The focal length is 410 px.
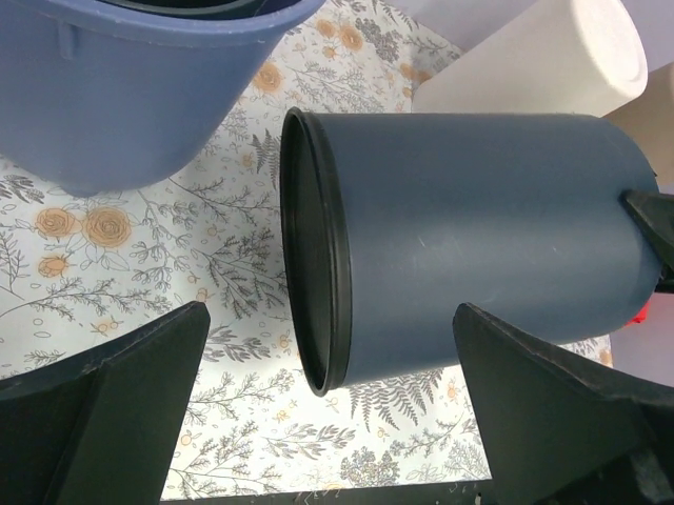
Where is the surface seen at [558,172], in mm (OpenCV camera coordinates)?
(154, -61, 284)

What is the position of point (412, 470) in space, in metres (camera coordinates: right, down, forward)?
(0.088, 0.256, 0.489)

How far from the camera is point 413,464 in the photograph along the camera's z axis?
49.2cm

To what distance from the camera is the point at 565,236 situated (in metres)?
0.276

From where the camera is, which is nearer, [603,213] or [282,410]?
[603,213]

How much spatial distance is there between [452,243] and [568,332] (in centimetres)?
13.2

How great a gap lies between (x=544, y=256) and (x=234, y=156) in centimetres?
33.7

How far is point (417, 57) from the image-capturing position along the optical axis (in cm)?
66.5

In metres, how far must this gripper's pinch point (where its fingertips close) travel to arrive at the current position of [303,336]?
0.224

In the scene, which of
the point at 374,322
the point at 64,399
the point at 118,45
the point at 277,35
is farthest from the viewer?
the point at 374,322

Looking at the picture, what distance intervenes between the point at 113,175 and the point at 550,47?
467 mm

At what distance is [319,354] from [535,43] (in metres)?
0.424

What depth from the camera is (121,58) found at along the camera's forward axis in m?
0.182

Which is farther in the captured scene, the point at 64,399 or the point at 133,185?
the point at 133,185

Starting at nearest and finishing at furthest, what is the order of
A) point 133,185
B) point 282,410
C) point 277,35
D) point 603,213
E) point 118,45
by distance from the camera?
point 118,45 < point 277,35 < point 603,213 < point 133,185 < point 282,410

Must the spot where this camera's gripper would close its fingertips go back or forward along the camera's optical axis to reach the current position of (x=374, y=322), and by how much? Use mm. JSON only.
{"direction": "forward", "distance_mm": 101}

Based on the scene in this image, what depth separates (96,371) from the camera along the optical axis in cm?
8.2

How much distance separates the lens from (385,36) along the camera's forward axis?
2.087ft

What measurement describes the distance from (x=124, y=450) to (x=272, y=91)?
0.485 metres

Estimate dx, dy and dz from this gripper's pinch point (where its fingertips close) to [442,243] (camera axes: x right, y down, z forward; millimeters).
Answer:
(68, -28, 105)

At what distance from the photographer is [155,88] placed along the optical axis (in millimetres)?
211

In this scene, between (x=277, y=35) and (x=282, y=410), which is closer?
(x=277, y=35)

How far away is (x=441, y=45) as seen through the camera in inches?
27.75

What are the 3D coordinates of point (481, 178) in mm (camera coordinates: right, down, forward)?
(94, -53, 269)

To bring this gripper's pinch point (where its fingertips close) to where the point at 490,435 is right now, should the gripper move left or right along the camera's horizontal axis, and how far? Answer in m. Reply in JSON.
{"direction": "right", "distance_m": 0.047}

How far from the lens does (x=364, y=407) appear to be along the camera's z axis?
475mm

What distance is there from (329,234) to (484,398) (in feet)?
0.467
